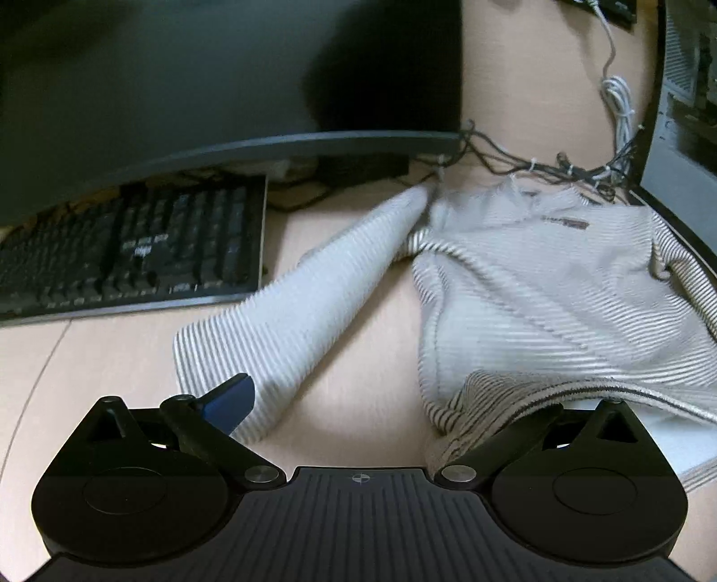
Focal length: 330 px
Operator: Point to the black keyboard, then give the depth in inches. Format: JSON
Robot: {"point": [135, 251], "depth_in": 9.4}
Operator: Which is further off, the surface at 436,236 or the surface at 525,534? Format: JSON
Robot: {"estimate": "surface at 436,236"}
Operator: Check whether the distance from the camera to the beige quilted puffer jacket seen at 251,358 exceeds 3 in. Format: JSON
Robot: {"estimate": null}
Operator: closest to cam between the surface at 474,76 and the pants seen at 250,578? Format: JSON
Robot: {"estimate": null}
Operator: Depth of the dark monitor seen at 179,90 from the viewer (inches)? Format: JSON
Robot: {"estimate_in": 7.8}
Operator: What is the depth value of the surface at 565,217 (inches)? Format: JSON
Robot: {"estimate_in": 10.6}
